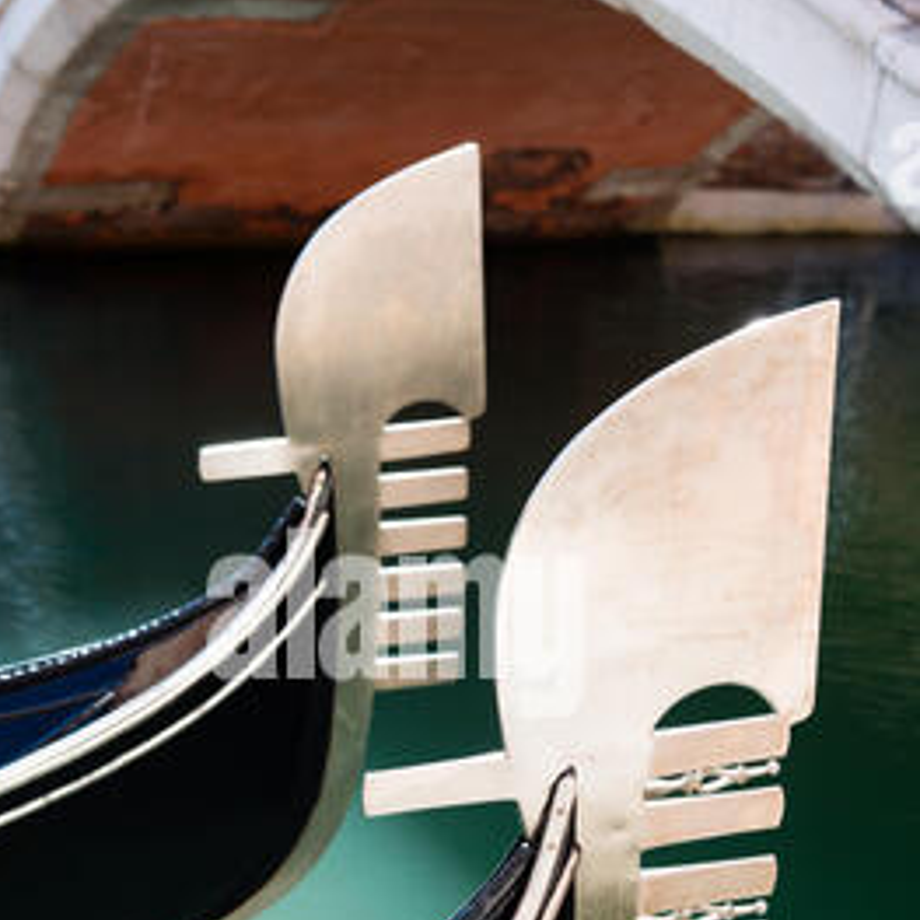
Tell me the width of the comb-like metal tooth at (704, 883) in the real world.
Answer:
0.04 metres
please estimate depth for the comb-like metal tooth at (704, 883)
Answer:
2.84 metres
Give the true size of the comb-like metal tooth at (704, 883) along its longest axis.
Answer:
0.13 metres
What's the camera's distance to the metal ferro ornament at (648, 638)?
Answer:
2.73 metres
